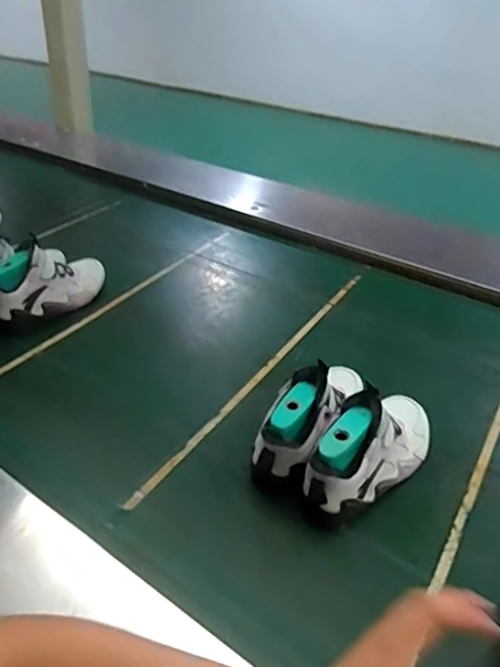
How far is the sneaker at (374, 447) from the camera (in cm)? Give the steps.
Opposite edges: (304, 502), (423, 407)
Physical size across the line of sight ≈ 17.7 cm
Size in pixels = √((423 − 304)² + (502 − 407)²) = 152 px
Focal length ≈ 520 px
Depth = focal length × physical size / size in pixels = 520 × 17.7 / 152 = 60.6 cm
